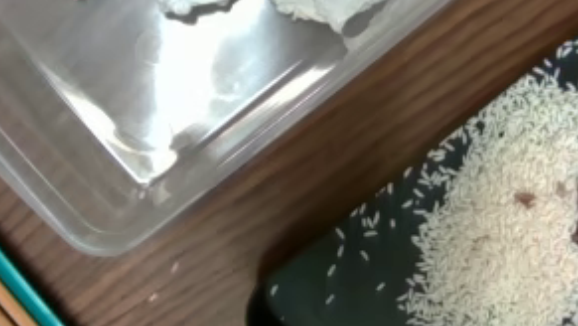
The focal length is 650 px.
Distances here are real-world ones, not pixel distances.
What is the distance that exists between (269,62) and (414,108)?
8.1 cm

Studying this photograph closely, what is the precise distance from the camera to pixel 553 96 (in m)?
0.347

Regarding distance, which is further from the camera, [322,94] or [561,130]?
[561,130]

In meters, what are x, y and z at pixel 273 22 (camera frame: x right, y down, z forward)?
(-0.008, -0.072, 0.332)

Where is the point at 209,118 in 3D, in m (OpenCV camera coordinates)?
(-0.041, -0.023, 0.335)

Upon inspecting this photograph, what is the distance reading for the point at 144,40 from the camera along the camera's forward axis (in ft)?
1.079

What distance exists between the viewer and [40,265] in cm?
33.8

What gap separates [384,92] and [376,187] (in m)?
0.051

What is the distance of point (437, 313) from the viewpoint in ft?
1.160

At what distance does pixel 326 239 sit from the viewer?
0.346m

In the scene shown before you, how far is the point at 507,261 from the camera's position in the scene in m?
0.353

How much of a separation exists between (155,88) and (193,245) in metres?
0.085

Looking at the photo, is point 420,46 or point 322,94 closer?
point 322,94

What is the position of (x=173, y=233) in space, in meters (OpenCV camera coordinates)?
(-0.061, 0.037, 0.342)

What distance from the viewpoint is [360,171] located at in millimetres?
347

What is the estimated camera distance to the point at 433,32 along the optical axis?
1.124 feet

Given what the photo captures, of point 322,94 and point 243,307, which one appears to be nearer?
point 322,94

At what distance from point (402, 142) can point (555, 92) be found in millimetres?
86

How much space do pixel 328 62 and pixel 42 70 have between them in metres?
0.147

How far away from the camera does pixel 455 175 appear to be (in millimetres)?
347

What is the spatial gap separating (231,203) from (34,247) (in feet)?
0.349
